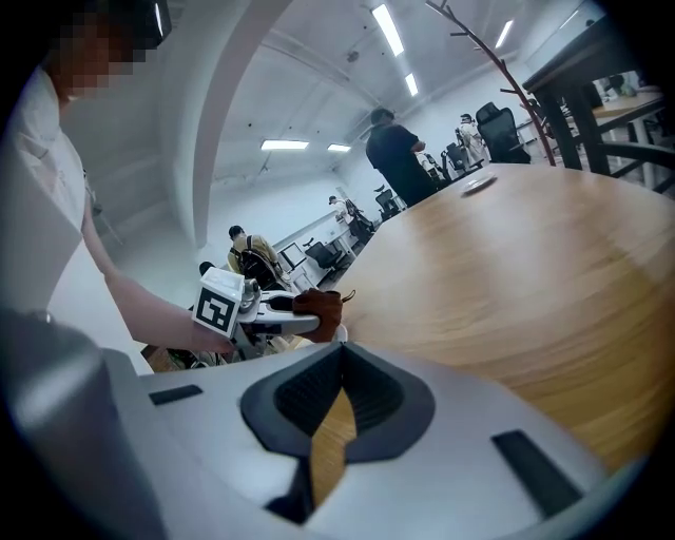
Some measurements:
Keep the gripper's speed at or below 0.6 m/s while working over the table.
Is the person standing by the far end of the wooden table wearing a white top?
No, that person is wearing a dark top.

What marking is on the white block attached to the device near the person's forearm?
A black-and-white square marker

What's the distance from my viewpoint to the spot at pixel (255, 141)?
about 2.34 metres

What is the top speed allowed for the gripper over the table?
The top speed allowed is 0.6 m/s.

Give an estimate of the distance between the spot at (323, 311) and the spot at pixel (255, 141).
about 3.57 metres

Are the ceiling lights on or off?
The ceiling lights are on.

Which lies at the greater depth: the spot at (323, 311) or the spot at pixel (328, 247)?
the spot at pixel (328, 247)

